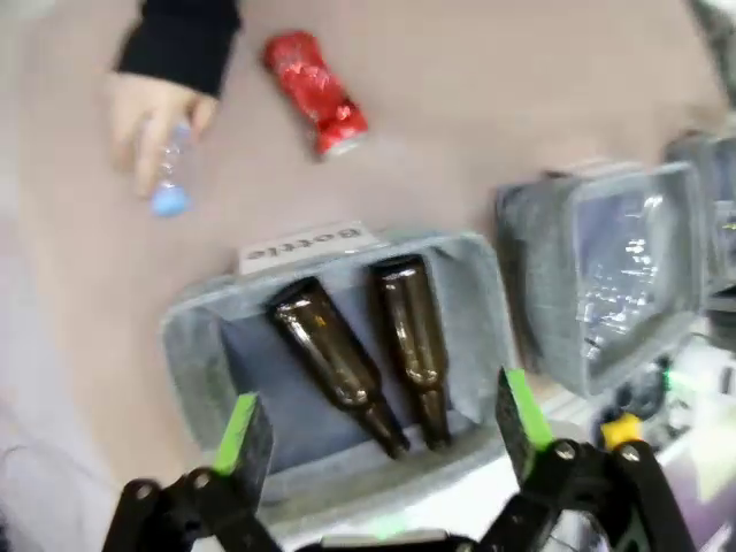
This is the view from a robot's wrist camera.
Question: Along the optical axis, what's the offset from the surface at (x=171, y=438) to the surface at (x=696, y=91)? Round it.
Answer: approximately 0.21m

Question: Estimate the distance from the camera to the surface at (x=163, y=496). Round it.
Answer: approximately 0.09m

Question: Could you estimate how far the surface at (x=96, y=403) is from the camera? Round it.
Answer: approximately 0.33m

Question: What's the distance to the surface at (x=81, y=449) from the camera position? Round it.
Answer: approximately 0.33m

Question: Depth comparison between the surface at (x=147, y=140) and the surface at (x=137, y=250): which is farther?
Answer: the surface at (x=137, y=250)

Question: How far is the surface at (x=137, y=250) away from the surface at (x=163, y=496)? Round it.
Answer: approximately 0.31m

